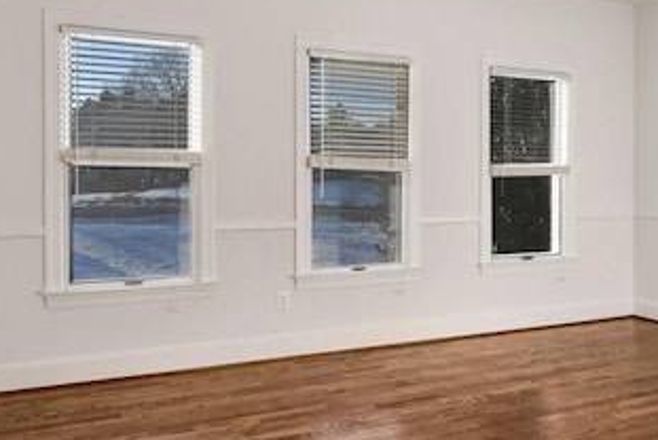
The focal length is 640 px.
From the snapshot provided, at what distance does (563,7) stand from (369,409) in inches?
157

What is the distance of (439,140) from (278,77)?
1.47m

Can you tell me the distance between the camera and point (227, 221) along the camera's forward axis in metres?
4.30

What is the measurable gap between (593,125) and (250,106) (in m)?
3.34

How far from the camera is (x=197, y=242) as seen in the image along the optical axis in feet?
13.8

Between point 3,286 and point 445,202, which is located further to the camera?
point 445,202

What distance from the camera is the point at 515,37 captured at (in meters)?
5.48

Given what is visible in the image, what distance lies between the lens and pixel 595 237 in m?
6.11

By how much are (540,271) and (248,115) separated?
9.84 feet

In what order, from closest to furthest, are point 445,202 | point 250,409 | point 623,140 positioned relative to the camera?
point 250,409 < point 445,202 < point 623,140

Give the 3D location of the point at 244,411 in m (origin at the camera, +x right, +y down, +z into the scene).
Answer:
(-0.48, 1.03, 3.59)

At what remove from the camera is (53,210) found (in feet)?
12.3

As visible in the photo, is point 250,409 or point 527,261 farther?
point 527,261

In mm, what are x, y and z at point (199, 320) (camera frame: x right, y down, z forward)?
(-870, 655, 4282)

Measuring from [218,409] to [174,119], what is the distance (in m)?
1.80

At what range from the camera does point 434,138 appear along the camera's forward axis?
5142 mm

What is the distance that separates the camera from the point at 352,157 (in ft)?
15.7

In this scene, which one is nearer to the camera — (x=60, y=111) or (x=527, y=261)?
(x=60, y=111)

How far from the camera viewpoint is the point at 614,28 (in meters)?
6.03

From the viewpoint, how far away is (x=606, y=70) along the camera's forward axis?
6007 millimetres

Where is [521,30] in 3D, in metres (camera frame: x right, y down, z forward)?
(1.61, -1.62, 5.51)

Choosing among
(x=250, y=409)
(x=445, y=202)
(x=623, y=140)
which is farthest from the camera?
(x=623, y=140)

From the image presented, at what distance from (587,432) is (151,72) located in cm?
318
